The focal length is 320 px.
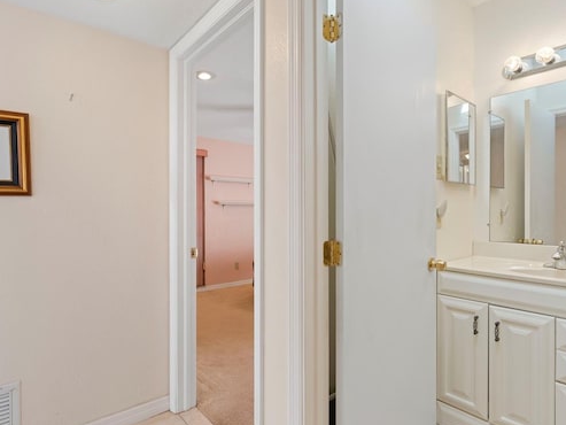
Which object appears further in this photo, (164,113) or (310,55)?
(164,113)

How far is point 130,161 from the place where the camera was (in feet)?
6.08

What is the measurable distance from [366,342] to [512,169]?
1.71m

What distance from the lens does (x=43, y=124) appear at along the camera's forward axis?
1.58 metres

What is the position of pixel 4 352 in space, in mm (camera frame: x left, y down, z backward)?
(1320, 659, -1483)

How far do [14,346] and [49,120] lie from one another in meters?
1.12

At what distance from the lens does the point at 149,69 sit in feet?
6.27

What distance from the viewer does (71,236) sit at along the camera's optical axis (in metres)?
1.67

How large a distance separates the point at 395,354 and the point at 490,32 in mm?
2211

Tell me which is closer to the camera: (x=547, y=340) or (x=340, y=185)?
(x=340, y=185)

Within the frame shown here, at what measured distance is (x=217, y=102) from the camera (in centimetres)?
346

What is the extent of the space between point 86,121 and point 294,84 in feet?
4.15

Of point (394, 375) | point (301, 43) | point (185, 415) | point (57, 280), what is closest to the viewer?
point (301, 43)

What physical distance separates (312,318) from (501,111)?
2.02m

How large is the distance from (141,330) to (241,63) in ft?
6.58

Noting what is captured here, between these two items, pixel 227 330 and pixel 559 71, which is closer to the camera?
pixel 559 71

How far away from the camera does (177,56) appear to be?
1.90 meters

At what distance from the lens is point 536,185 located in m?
2.07

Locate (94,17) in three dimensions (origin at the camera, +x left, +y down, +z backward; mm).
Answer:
(960, -991, -1620)

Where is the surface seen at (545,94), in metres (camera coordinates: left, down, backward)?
(-1.61, -0.72, -2.02)

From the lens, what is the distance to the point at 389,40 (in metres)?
1.31

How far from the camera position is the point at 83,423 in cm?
168

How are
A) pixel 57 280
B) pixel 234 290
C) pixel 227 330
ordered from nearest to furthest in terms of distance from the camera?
1. pixel 57 280
2. pixel 227 330
3. pixel 234 290
